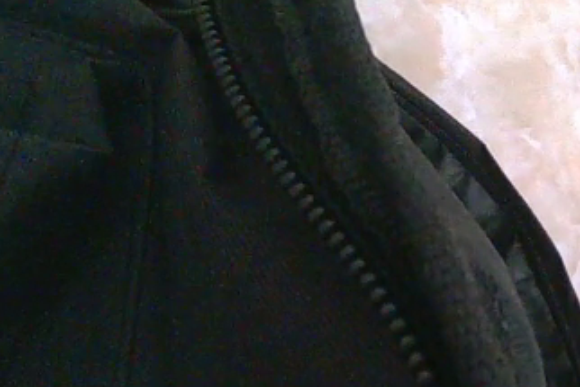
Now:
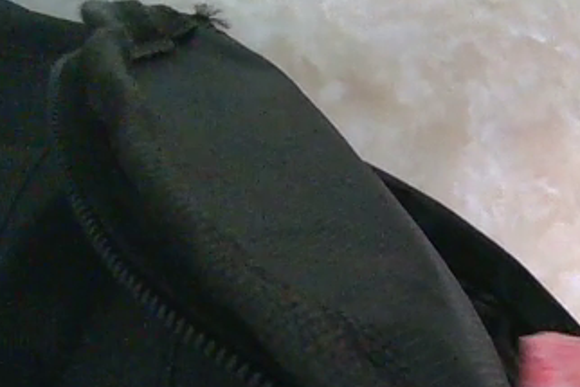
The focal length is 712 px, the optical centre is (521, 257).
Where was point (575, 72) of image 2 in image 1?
[561, 10]
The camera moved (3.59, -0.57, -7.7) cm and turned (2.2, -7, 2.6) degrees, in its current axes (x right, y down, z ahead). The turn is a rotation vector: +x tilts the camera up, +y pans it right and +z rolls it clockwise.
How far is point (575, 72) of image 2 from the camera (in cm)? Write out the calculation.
Match in image 1: (561, 10)
Lens distortion: small
With the camera's turn undone = (561, 10) rotated by (-2.2, 7, -2.6) degrees = (637, 34)
Parallax in x = 637 − 575 = 62 px
Pixels from centre = 637 − 521 = 116 px
Depth = (focal length × move right − pixels from centre × move ahead) / parallax = (712 × 3.59 − 116 × (-7.7)) / 62 = (2556.08 − (-893.2)) / 62 = 3449.28 / 62 = 55.6 cm
